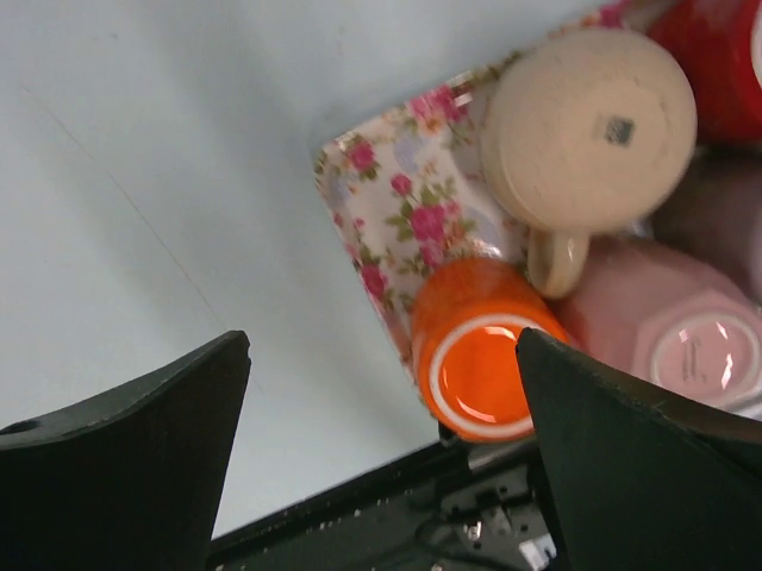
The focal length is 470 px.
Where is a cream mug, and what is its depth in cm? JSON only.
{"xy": [588, 136], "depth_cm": 20.1}
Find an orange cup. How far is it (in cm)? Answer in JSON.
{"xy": [472, 309], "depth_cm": 23.3}
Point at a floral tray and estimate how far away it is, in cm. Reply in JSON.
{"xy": [411, 205], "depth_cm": 30.1}
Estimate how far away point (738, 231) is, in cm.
23.0
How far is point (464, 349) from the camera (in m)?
0.236
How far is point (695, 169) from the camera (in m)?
0.277
